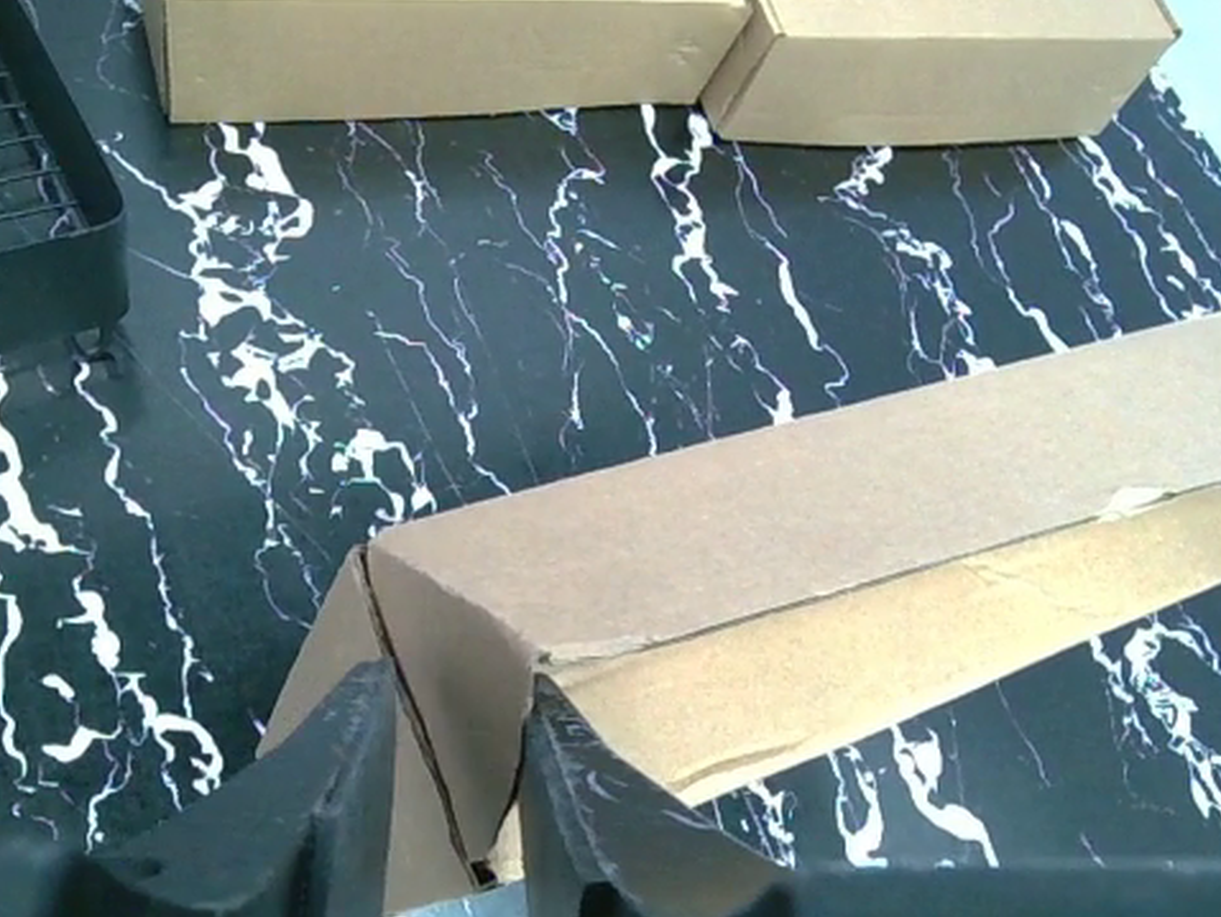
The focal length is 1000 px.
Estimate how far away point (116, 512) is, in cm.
35.6
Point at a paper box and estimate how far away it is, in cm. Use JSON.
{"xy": [266, 29], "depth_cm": 38.8}
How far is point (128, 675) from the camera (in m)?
0.338
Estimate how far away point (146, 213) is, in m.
0.401
